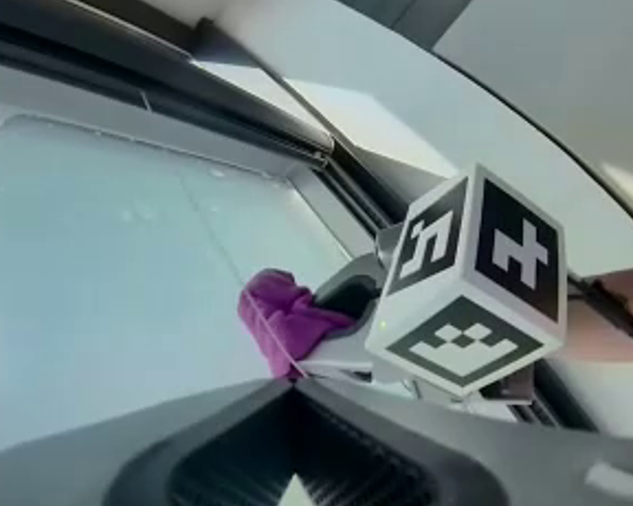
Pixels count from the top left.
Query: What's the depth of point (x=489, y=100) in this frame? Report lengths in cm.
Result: About 52.3 cm
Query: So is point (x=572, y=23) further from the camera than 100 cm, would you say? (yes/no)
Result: No
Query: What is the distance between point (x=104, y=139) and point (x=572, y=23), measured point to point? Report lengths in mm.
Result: About 774 mm
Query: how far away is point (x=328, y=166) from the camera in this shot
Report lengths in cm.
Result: About 60.7 cm
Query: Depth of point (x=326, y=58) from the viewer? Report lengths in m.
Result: About 0.694 m
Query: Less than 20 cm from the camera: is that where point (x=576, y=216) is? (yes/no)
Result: No
